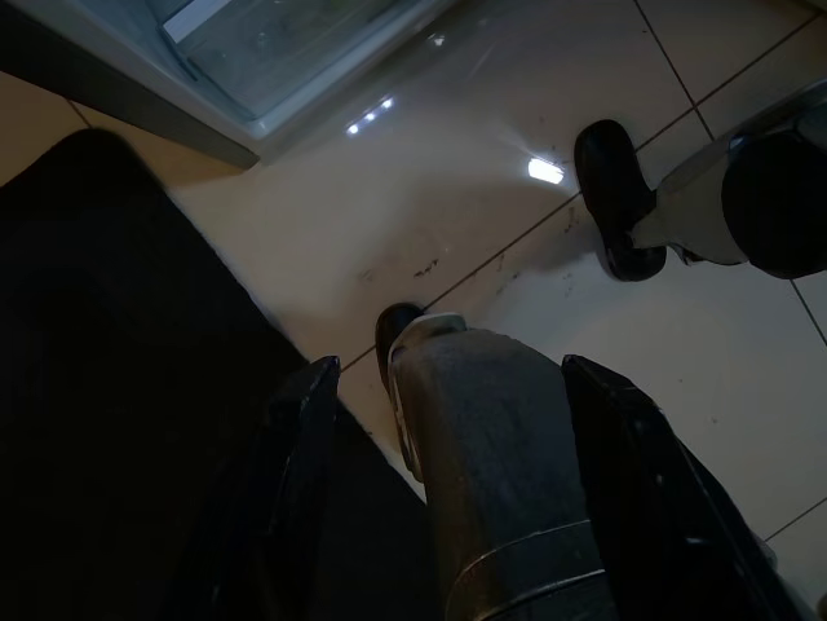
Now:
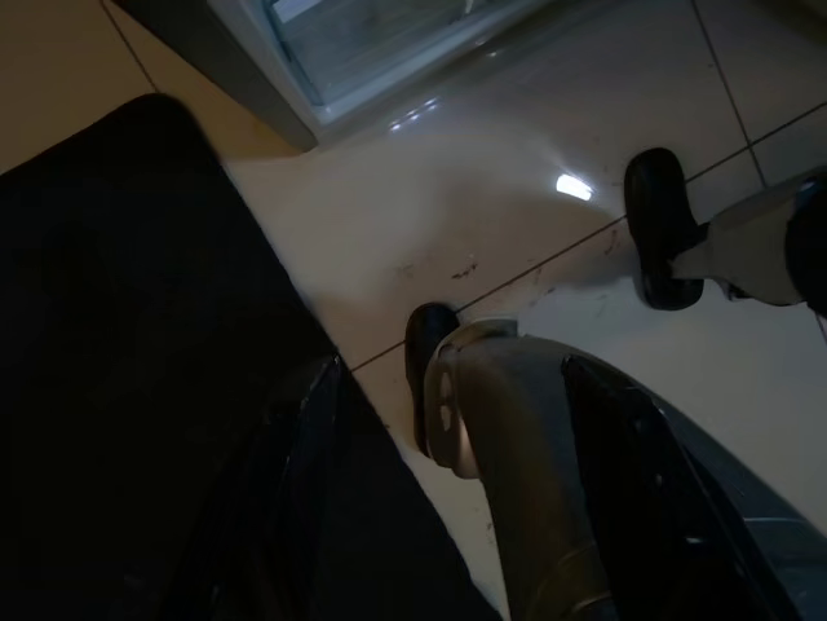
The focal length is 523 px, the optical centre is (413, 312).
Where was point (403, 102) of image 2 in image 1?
[341, 106]
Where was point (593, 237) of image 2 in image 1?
[551, 217]
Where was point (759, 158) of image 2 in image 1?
[705, 117]
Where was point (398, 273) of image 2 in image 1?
[360, 278]
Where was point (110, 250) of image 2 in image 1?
[64, 292]
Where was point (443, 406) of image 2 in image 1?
[397, 412]
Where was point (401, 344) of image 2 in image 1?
[372, 349]
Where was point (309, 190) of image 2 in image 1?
[258, 207]
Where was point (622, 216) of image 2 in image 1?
[577, 193]
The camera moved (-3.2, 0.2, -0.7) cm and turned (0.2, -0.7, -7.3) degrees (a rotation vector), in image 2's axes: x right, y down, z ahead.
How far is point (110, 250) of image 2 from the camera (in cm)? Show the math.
Match in image 1: (64, 292)
Lens distortion: small
With the camera's turn undone = (64, 292) rotated by (-0.2, 0.7, 7.3) degrees = (78, 251)
Shift in x = 78 - 110 = -32 px
Pixels from centre = 78 - 413 = -335 px
Depth = (focal length * move right - pixels from centre * move ahead) / shift = (523 * (-3.2) - (-335) * (-0.7)) / (-32) = (-1673.6 - 234.5) / (-32) = -1908.1 / (-32) = 59.6 cm
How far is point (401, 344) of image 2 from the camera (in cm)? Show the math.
Match in image 1: (372, 349)
Lens distortion: small
With the camera's turn undone = (372, 349) rotated by (-0.2, 0.7, 7.3) degrees = (374, 346)
Shift in x = 374 - 401 = -27 px
Pixels from centre = 374 - 413 = -39 px
Depth = (focal length * move right - pixels from centre * move ahead) / shift = (523 * (-3.2) - (-39) * (-0.7)) / (-27) = (-1673.6 - 27.3) / (-27) = -1700.9 / (-27) = 63.0 cm
